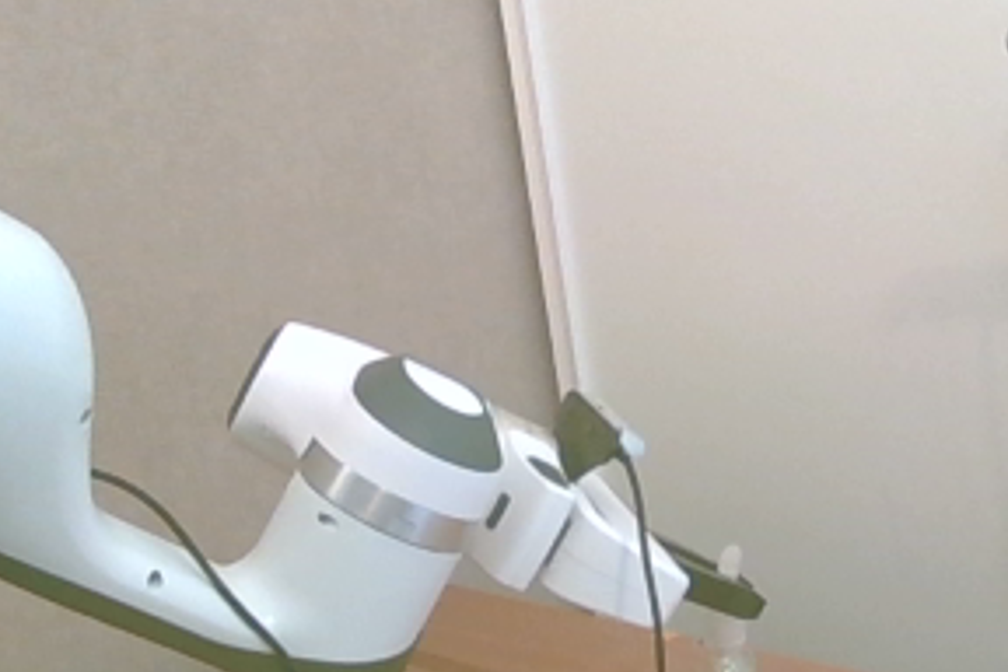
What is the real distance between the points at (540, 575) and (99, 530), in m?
0.252
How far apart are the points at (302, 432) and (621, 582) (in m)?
0.189
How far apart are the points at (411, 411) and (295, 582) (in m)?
0.101
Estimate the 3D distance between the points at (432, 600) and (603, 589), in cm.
10.1
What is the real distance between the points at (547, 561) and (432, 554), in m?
0.092
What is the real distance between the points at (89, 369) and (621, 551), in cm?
30.9
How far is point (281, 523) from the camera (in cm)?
69.4
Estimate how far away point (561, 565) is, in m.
0.762
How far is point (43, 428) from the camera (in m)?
0.541
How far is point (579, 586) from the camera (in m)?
0.761
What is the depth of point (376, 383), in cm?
68.8
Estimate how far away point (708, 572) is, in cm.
86.8
